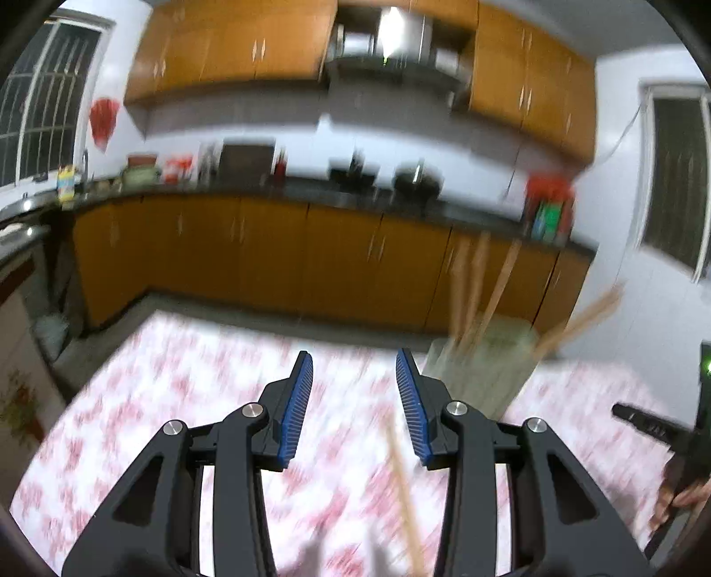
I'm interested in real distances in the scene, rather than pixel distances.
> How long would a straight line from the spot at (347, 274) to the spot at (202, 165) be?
Approx. 1.4 meters
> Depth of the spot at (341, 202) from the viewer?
Approx. 1.3 meters
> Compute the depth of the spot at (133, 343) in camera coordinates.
Approx. 0.3 meters
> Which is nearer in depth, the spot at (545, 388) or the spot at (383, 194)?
The spot at (545, 388)
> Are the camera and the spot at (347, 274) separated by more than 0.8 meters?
Yes
